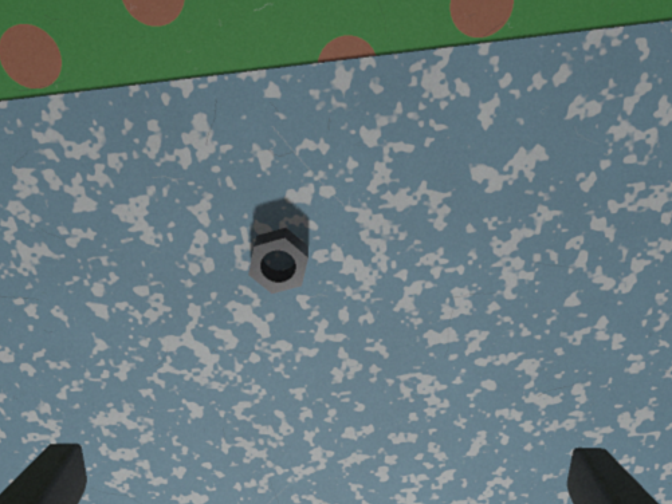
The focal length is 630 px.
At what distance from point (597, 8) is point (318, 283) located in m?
0.170

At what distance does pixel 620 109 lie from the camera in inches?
11.07

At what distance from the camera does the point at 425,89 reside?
0.903ft

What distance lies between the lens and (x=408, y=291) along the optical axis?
1.034 feet

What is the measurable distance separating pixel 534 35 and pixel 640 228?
0.107 meters

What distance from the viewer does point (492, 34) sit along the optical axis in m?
0.268

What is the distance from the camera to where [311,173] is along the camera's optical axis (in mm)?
289

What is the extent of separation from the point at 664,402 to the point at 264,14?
0.954ft

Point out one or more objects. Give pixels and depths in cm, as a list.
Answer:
- nut [274, 275]: 30.2 cm

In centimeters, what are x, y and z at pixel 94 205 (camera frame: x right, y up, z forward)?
(-11.3, 2.2, 29.2)

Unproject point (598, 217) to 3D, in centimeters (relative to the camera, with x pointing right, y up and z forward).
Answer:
(12.5, 1.6, 30.2)

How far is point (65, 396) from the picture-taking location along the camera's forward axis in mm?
336

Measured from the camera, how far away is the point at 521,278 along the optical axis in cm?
31.4

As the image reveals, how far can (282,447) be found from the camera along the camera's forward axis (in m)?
0.354
